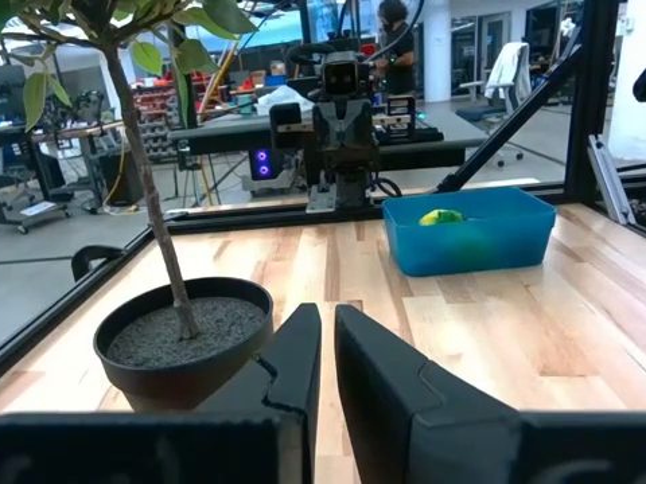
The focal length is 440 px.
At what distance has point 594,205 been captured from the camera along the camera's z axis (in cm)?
87.8

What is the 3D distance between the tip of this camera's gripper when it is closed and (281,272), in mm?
608

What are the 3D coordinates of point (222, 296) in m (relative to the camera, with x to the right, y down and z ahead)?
(-0.098, 0.053, 0.417)

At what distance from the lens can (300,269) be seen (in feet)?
2.340

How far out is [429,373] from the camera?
0.229 feet

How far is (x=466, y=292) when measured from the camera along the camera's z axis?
1.983ft

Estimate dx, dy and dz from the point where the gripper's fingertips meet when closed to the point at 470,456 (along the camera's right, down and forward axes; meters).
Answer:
(0.014, 0.001, -0.066)

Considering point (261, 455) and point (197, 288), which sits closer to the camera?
point (261, 455)

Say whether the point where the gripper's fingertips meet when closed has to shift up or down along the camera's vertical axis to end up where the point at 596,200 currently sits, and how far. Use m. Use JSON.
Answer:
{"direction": "up", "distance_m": 0.098}

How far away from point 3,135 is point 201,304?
426.0cm

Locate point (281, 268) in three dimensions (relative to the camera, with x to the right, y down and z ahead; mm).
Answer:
(-70, 44, 725)

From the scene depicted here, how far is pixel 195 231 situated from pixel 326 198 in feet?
0.983

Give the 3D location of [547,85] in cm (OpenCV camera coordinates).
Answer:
(41.2, -29.0, 84.1)

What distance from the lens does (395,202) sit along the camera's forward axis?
782 millimetres

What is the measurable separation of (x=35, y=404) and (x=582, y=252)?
76.4 centimetres

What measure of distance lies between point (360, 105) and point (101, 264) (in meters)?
0.525

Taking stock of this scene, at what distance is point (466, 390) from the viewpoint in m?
0.065

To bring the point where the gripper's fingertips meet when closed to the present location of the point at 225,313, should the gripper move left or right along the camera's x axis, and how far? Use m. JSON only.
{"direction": "left", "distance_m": 0.088}

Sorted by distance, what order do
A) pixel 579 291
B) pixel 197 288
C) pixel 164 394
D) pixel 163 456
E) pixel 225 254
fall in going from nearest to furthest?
pixel 163 456 → pixel 164 394 → pixel 197 288 → pixel 579 291 → pixel 225 254

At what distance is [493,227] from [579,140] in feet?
1.191

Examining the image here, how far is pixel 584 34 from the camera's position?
0.778 m

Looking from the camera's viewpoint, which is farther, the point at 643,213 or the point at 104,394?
the point at 643,213

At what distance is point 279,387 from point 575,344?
1.669ft

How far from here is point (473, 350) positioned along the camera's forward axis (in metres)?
0.487

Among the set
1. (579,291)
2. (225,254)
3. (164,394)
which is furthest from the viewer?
(225,254)

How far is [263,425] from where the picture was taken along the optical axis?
0.034 meters
